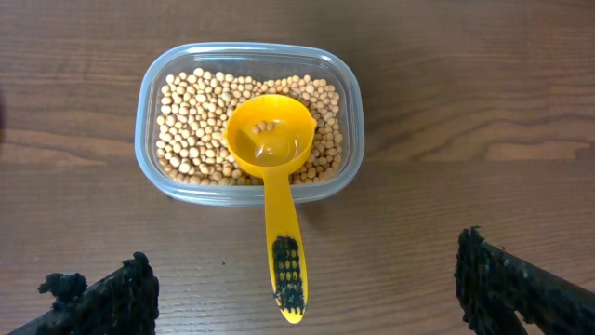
Projected onto the approach axis, the distance from the fingertips to the bowl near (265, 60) comes to 181 millimetres.
Projected onto the approach axis, the distance from the fingertips to the yellow scoop comes to 152 millimetres.
Lining my fingers up with the bowl takes a sideways move of 24 millimetres left.
The end-effector-frame vertical offset from the gripper line to the bowl comes out to 47 millimetres up.
